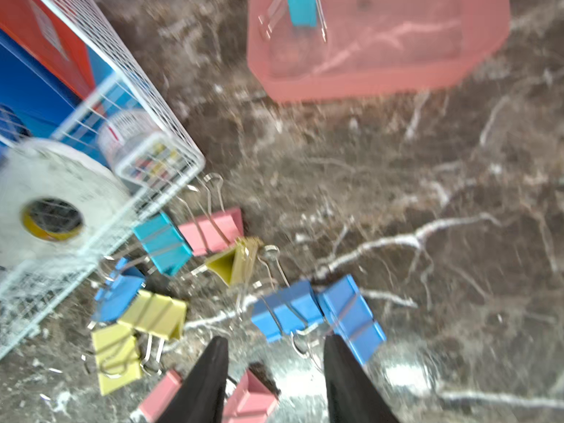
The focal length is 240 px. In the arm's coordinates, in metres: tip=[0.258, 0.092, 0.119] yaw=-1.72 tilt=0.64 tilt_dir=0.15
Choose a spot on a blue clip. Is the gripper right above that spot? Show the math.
Blue clip: pixel (341, 301)
Going straight down, the gripper lands at: (301, 299)
Error right in the image: about 0.031 m
Error up in the image: about -0.002 m
Image right, in the arm's axes = (cos(yaw), sin(yaw)) = (cos(-1.72), sin(-1.72)) = (-0.149, -0.989)
Image up, in the arm's axes = (-sin(yaw), cos(yaw)) = (0.989, -0.149)
Move = error right * image right + error up * image up = 0.031 * (-0.149, -0.989) + (-0.002) * (0.989, -0.149) = (-0.007, -0.030) m
Target = tip + move = (0.258, 0.092) + (-0.007, -0.030) = (0.251, 0.062) m
Length of the move = sqrt((-0.007)^2 + (-0.030)^2) = 0.031 m
Lined up (within 0.02 m)? 0.031 >= 0.02, so no
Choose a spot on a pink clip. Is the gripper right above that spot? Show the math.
Pink clip: pixel (227, 219)
Going straight down, the gripper lands at: (301, 299)
Error right in the image: about -0.062 m
Error up in the image: about 0.058 m
Image right, in the arm's axes = (cos(yaw), sin(yaw)) = (cos(-1.72), sin(-1.72)) = (-0.149, -0.989)
Image up, in the arm's axes = (-sin(yaw), cos(yaw)) = (0.989, -0.149)
Move = error right * image right + error up * image up = -0.062 * (-0.149, -0.989) + 0.058 * (0.989, -0.149) = (0.067, 0.053) m
Target = tip + move = (0.258, 0.092) + (0.067, 0.053) = (0.325, 0.145) m
Length of the move = sqrt(0.067^2 + 0.053^2) = 0.085 m
Lined up (within 0.02 m)? 0.085 >= 0.02, so no
